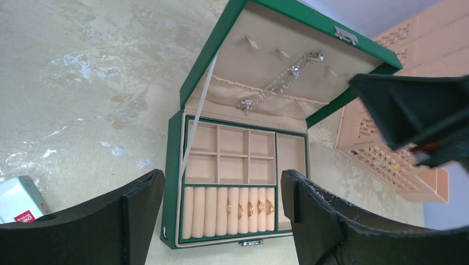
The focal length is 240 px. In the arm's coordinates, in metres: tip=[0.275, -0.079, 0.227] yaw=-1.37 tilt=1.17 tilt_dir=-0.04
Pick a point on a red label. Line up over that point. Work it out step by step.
Red label: pixel (26, 215)
Going straight down, the gripper lands at: (154, 188)
Offset right in the picture ≈ -0.128 m
Offset up in the picture ≈ -0.031 m
Picture right, in the arm's axes = (cos(yaw), sin(yaw)) = (cos(-1.37), sin(-1.37)) = (0.199, -0.980)
Picture up, in the arm's axes = (-sin(yaw), cos(yaw)) = (0.980, 0.199)
Move = offset right × picture right + offset up × picture up = -0.128 × (0.199, -0.980) + (-0.031) × (0.980, 0.199) = (-0.056, 0.119) m
New position = tip + move = (0.275, -0.079) + (-0.056, 0.119) = (0.219, 0.040) m
Distance to move = √((-0.056)² + 0.119²) = 0.132 m
Already lined up (within 0.02 m)? 0.132 ≥ 0.02, so no
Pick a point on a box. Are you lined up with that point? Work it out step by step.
Box: pixel (280, 59)
Going straight down, the gripper lands at: (154, 188)
Offset right in the picture ≈ 0.094 m
Offset up in the picture ≈ 0.143 m
Picture right, in the arm's axes = (cos(yaw), sin(yaw)) = (cos(-1.37), sin(-1.37)) = (0.199, -0.980)
Picture up, in the arm's axes = (-sin(yaw), cos(yaw)) = (0.980, 0.199)
Move = offset right × picture right + offset up × picture up = 0.094 × (0.199, -0.980) + 0.143 × (0.980, 0.199) = (0.159, -0.064) m
New position = tip + move = (0.275, -0.079) + (0.159, -0.064) = (0.434, -0.143) m
Distance to move = √(0.159² + (-0.064)²) = 0.171 m
Lined up (within 0.02 m)? 0.171 ≥ 0.02, so no
